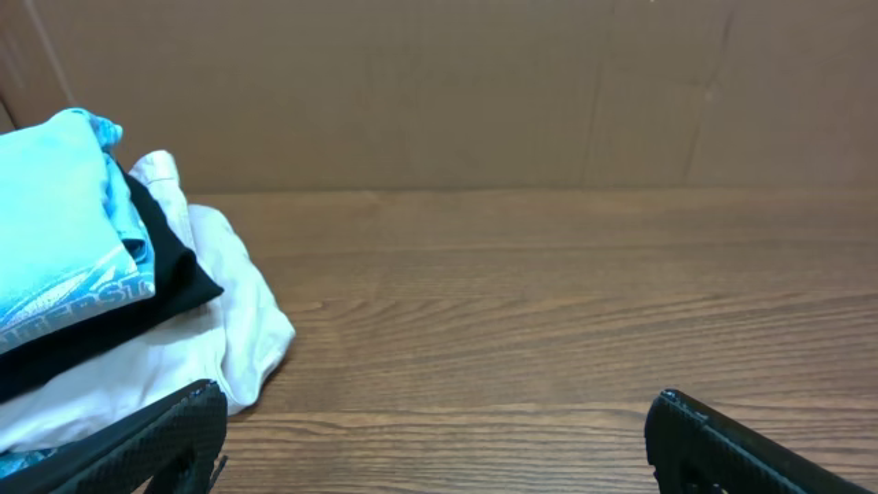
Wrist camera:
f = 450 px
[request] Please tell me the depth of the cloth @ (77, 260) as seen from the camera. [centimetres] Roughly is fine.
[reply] 22 cm
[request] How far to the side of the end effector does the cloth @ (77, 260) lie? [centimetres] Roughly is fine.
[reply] Left: 18 cm
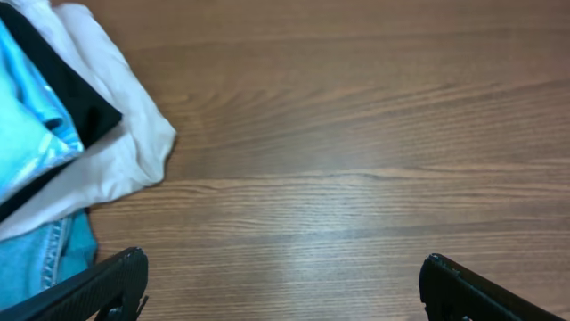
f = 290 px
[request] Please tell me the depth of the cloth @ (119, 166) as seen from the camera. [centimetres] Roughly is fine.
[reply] 32 cm
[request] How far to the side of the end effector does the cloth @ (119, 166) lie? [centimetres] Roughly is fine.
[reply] Left: 19 cm
